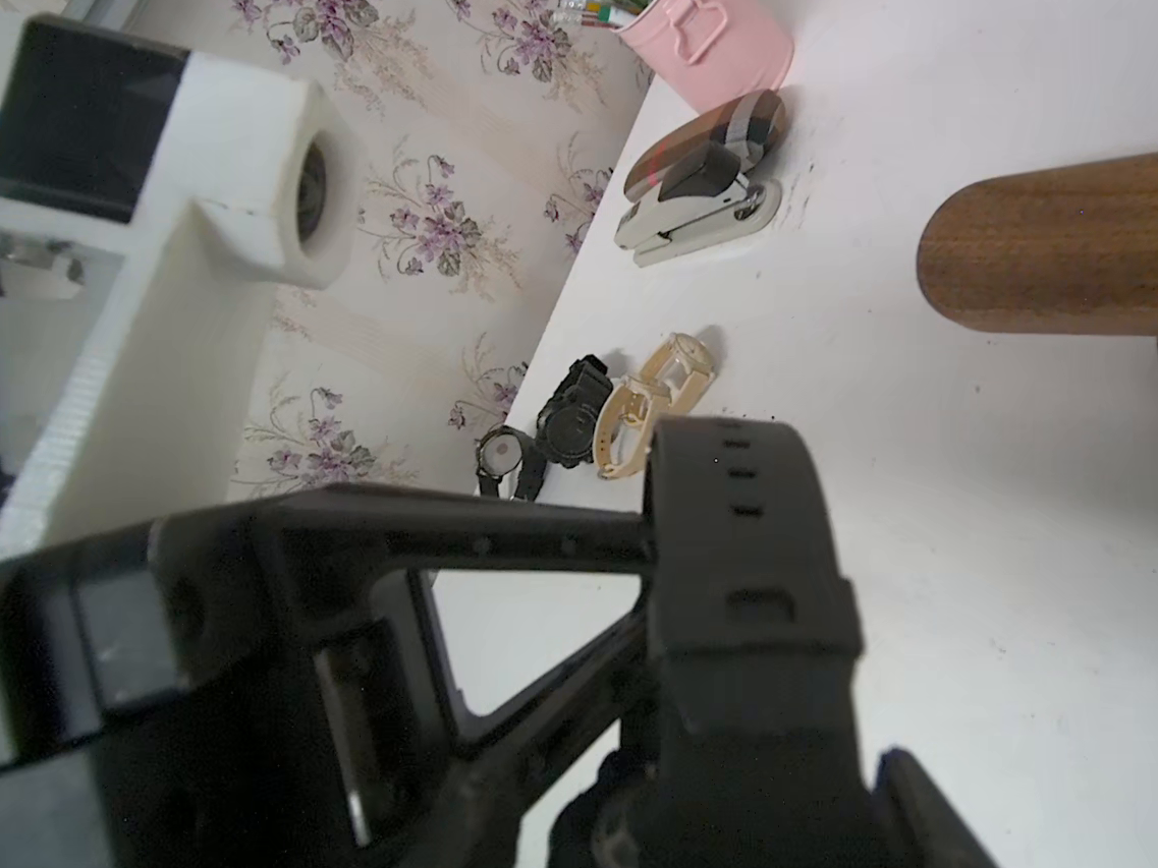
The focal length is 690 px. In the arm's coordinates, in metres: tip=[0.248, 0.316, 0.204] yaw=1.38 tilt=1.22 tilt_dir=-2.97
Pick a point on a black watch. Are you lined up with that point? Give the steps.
Black watch: at (739, 531)
Where the gripper would land if lowered straight down: (1140, 861)
Offset right in the picture ~ 0.020 m (measured in the arm's xy plane; from this camera angle, the point appears left of the landing spot)
Offset up in the picture ~ 0.026 m
Picture right, in the arm's axes = (cos(yaw), sin(yaw)) = (cos(1.38), sin(1.38)) = (0.190, 0.982)
Picture up, in the arm's axes = (-sin(yaw), cos(yaw)) = (-0.982, 0.190)
Move = offset right * picture right + offset up * picture up = 0.020 * (0.190, 0.982) + 0.026 * (-0.982, 0.190) = (-0.022, 0.025) m
New position = tip + move = (0.248, 0.316) + (-0.022, 0.025) = (0.226, 0.341) m
Length of the move = sqrt((-0.022)**2 + 0.025**2) = 0.033 m
Lined up (within 0.02 m)? 0.033 >= 0.02, so no
